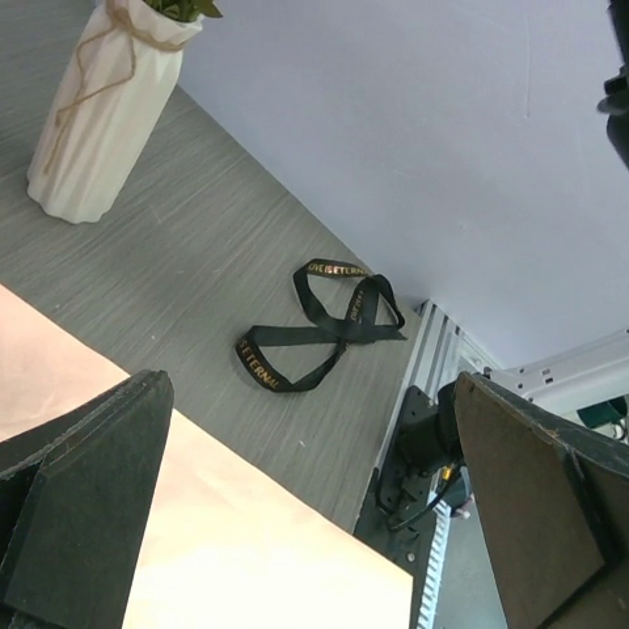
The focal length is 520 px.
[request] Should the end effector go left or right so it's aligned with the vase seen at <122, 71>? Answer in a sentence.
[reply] With the gripper as reference, the vase seen at <122, 71> sits to the left.
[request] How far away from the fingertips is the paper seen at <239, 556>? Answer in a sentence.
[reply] From the end effector fingertips to the paper seen at <239, 556> it is 0.365 m.
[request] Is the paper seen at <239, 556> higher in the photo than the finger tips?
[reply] No.
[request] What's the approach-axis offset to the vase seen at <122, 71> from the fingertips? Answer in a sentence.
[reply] Looking down the gripper's axis, the fingertips are behind the vase seen at <122, 71> by 0.319 m.
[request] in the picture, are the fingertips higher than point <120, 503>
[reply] Yes.
